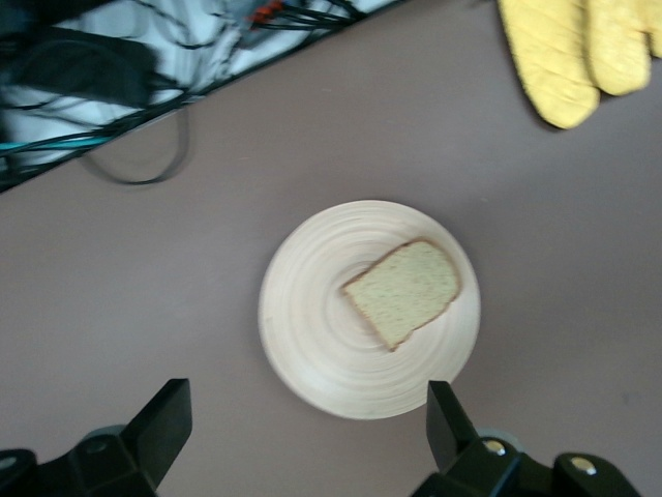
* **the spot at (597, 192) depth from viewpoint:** 603mm
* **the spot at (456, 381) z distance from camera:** 603mm
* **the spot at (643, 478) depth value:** 618mm
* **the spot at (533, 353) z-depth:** 605mm
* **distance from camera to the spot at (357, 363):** 579mm
